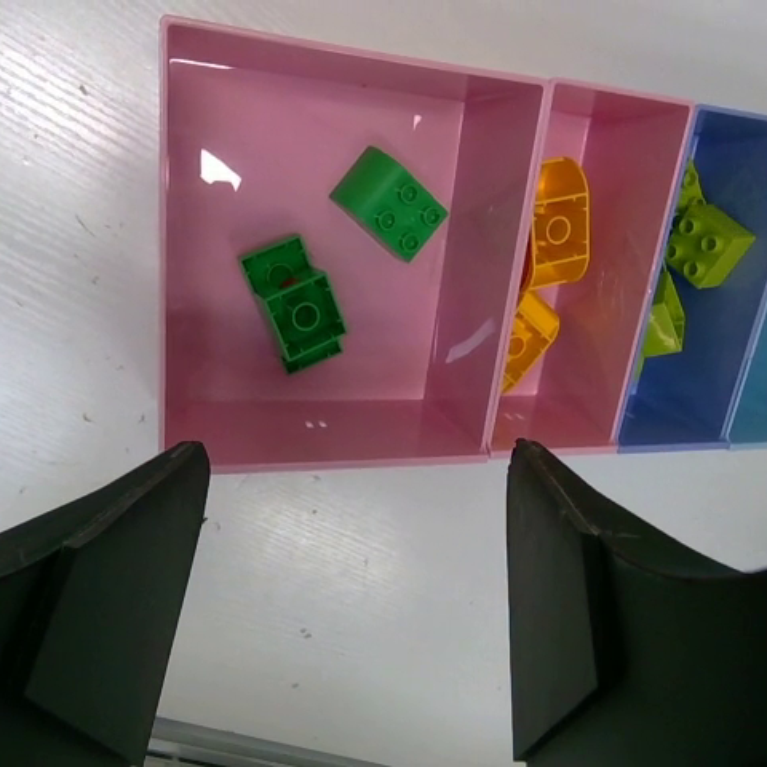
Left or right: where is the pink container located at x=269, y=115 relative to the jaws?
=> Left
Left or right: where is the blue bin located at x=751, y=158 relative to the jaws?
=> Right
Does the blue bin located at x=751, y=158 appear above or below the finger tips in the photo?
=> Above
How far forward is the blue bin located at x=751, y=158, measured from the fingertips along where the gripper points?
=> 8.6 inches
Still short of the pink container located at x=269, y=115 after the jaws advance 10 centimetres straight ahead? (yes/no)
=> Yes
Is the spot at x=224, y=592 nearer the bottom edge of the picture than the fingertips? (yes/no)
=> Yes
